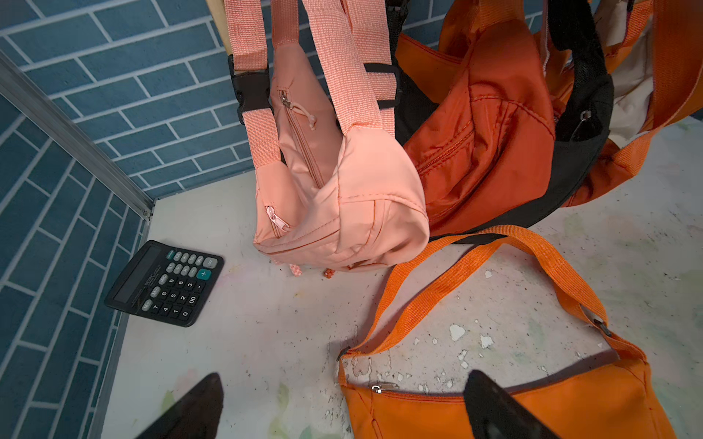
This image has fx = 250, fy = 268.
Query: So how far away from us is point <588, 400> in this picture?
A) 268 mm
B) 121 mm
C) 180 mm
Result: A) 268 mm
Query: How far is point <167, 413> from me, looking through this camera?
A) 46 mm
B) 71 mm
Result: B) 71 mm
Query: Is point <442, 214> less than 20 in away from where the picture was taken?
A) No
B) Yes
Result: B) Yes
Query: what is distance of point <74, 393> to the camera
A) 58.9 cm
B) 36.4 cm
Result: B) 36.4 cm
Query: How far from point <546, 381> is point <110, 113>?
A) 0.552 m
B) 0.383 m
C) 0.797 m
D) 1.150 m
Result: C) 0.797 m
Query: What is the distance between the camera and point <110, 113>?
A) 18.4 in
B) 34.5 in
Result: A) 18.4 in
